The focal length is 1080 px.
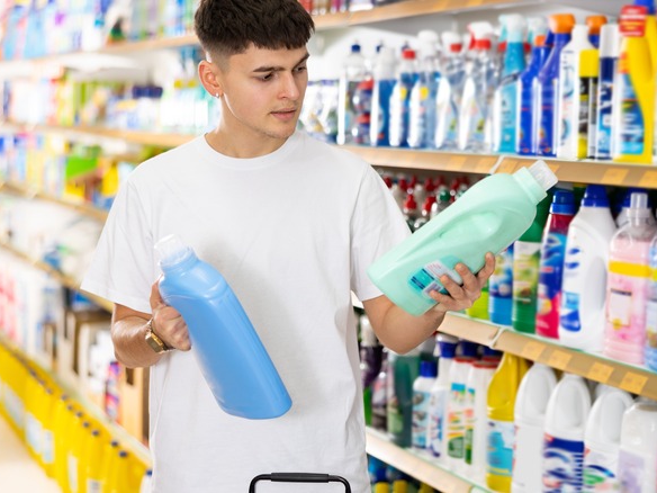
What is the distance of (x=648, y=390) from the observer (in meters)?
1.99

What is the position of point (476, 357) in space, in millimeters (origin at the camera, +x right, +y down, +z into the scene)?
(385, 288, 2785)

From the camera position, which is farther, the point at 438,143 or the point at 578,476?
the point at 438,143

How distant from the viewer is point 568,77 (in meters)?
2.28

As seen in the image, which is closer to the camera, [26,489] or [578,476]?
[578,476]

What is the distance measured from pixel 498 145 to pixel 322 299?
85 centimetres

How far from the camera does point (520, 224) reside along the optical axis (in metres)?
1.65

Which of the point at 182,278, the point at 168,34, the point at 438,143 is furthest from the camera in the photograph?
the point at 168,34

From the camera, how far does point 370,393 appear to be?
10.2 ft

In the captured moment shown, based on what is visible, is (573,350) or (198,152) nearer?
(198,152)

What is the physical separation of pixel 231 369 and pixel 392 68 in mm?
1525

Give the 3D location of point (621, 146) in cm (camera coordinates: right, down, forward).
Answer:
(58, -20, 210)

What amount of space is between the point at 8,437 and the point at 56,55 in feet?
6.59

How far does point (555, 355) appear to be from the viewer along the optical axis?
88.5 inches

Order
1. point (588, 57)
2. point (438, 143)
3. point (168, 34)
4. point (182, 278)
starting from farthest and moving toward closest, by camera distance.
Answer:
point (168, 34), point (438, 143), point (588, 57), point (182, 278)

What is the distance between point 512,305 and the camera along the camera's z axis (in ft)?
8.25

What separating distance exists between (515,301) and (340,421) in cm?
77

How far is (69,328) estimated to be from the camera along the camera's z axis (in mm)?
5300

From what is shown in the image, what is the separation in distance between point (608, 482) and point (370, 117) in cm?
127

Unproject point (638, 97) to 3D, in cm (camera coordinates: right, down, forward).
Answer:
(60, -29, 207)

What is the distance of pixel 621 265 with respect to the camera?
214cm

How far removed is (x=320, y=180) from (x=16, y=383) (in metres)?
4.35

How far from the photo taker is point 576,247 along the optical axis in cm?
227
